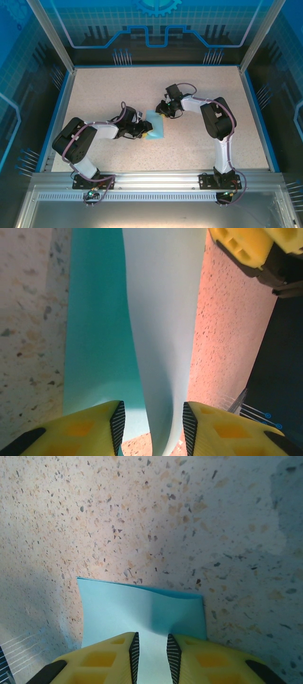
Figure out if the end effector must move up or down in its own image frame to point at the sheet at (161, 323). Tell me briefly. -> Up, in its own frame.
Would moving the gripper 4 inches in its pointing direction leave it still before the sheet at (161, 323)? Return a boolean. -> false
